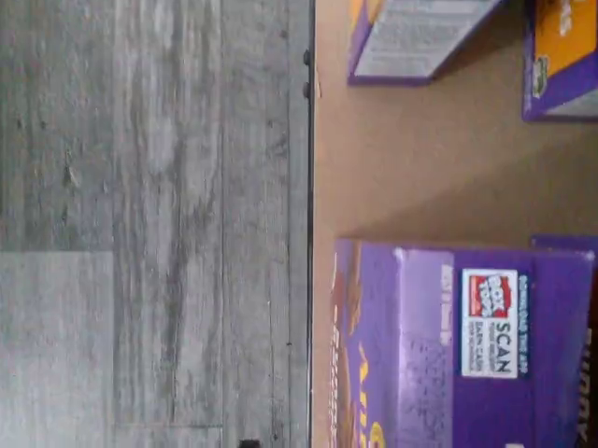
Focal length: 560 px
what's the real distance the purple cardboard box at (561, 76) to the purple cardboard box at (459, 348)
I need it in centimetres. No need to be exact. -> The purple cardboard box at (561, 76) and the purple cardboard box at (459, 348) sit about 21 cm from each other.
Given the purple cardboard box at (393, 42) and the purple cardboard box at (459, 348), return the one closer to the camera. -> The nearer to the camera, of the purple cardboard box at (393, 42) and the purple cardboard box at (459, 348), is the purple cardboard box at (459, 348).
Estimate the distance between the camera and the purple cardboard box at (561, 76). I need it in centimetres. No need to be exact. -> From the viewpoint of this photo, the purple cardboard box at (561, 76) is 29 cm away.
